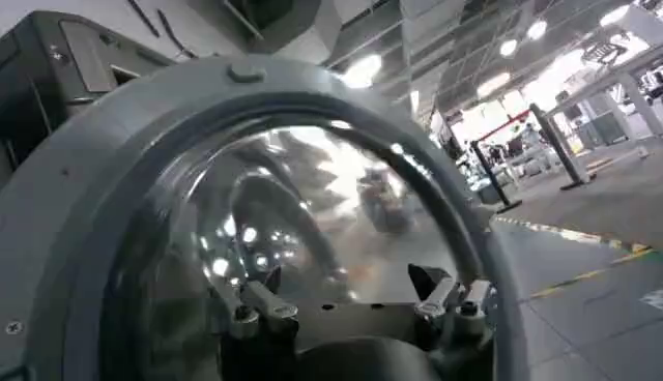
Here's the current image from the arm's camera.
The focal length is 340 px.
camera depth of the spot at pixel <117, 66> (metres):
0.448
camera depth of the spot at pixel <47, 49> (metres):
0.382
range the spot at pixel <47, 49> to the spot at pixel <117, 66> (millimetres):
76
